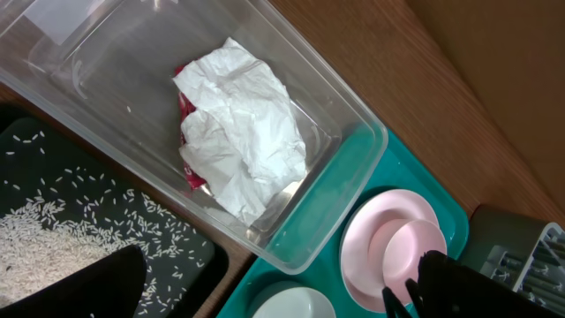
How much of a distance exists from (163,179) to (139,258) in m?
0.245

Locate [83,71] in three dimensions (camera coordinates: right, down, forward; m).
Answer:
(-0.206, -0.091, 0.291)

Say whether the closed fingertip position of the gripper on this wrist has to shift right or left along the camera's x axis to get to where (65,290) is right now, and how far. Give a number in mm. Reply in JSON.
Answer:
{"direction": "left", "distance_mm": 48}

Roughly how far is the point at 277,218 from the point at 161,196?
5.63 inches

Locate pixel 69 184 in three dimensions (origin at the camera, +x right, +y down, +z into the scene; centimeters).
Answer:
(-22.2, 2.5, 29.3)

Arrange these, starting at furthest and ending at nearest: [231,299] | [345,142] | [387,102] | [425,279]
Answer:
[387,102] > [345,142] > [231,299] > [425,279]

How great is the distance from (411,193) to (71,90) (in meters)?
0.451

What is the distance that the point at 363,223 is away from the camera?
42.0 centimetres

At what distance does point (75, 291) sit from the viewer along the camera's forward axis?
0.210 ft

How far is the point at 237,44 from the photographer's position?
1.054 feet

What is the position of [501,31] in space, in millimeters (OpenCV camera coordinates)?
(302, -178, 393)

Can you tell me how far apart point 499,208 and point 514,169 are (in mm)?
113

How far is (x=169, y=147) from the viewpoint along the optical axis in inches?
12.80

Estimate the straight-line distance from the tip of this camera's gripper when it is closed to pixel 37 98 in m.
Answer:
0.224

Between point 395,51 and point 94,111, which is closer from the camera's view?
point 94,111

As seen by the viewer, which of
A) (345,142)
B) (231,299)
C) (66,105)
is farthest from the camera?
(345,142)

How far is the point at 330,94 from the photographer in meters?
0.325

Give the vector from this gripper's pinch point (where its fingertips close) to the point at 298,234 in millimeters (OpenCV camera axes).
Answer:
(20, 61, 268)

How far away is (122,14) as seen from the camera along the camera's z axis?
0.988 feet

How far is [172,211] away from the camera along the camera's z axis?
13.03 inches

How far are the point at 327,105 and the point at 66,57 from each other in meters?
0.291

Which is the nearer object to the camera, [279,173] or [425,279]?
[425,279]

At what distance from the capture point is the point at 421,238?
0.460 metres

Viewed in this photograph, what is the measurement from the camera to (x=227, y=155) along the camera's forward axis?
0.970 feet

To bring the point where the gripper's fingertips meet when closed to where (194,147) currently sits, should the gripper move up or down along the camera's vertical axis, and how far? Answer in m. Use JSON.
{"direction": "up", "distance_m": 0.047}

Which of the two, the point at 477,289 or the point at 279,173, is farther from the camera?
the point at 279,173

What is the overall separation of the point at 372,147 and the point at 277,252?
0.589 feet
